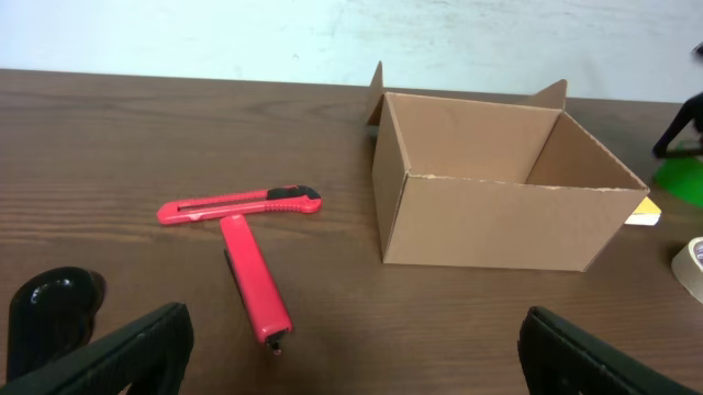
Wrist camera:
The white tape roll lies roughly 38.0 cm from the fingertips.
